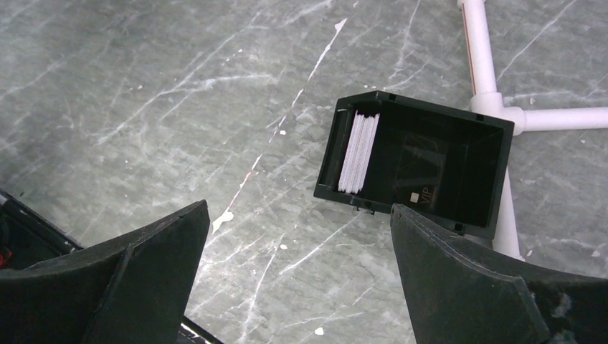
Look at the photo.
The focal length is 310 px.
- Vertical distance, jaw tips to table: 235 mm
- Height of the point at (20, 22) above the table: 0 mm
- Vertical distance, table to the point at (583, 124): 20 mm
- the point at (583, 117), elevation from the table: 24 mm
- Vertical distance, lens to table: 385 mm
